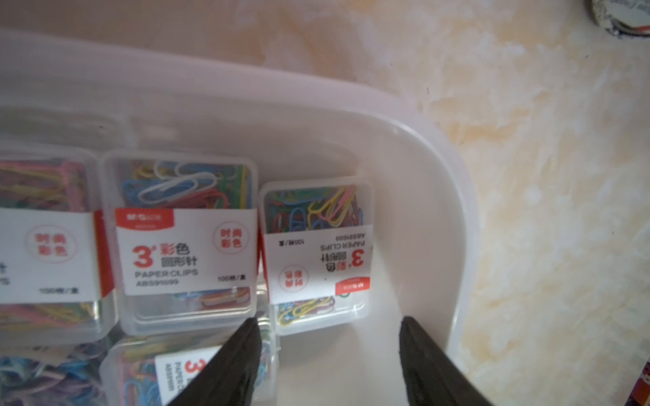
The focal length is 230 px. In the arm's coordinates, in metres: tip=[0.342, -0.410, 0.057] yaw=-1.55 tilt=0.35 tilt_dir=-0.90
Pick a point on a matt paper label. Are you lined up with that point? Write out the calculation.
Matt paper label: pixel (317, 261)
Where the gripper would land: (318, 300)
Offset right in the image ≈ -0.002 m
Offset up in the image ≈ 0.022 m
Image right, in the arm's axes = (cos(yaw), sin(yaw)) = (cos(-1.55), sin(-1.55)) = (0.021, -1.000)
Image up, in the arm's axes = (-sin(yaw), cos(yaw)) = (1.000, 0.021)
Move = offset right × image right + offset up × image up = -0.002 × (0.021, -1.000) + 0.022 × (1.000, 0.021) = (0.022, 0.002) m
New position = tip + move = (0.342, -0.410) + (0.022, 0.002) = (0.364, -0.408) m
Length of the move = √(0.022² + 0.002²) = 0.022 m
Lined up (within 0.02 m)? 0.022 ≥ 0.02, so no
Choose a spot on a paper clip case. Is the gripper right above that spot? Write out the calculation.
Paper clip case: pixel (62, 198)
Where the gripper would land: (318, 300)
Offset right in the image ≈ -0.087 m
Offset up in the image ≈ 0.055 m
Image right, in the arm's axes = (cos(yaw), sin(yaw)) = (cos(-1.55), sin(-1.55)) = (0.021, -1.000)
Image up, in the arm's axes = (-sin(yaw), cos(yaw)) = (1.000, 0.021)
Move = offset right × image right + offset up × image up = -0.087 × (0.021, -1.000) + 0.055 × (1.000, 0.021) = (0.053, 0.088) m
New position = tip + move = (0.342, -0.410) + (0.053, 0.088) = (0.395, -0.322) m
Length of the move = √(0.053² + 0.088²) = 0.103 m
Lined up (within 0.02 m)? 0.103 ≥ 0.02, so no
